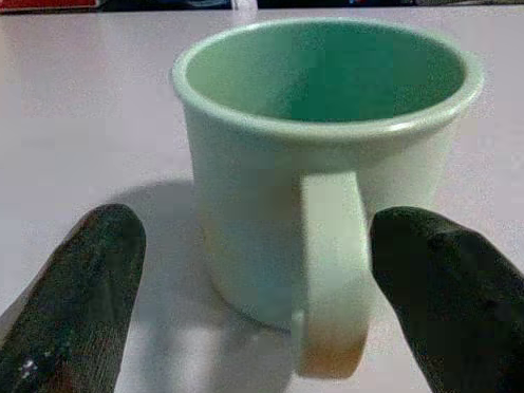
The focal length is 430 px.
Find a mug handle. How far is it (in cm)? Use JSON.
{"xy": [331, 313], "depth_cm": 8.0}
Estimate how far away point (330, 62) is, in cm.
15.6
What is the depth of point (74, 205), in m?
0.199
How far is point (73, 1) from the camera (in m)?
0.536
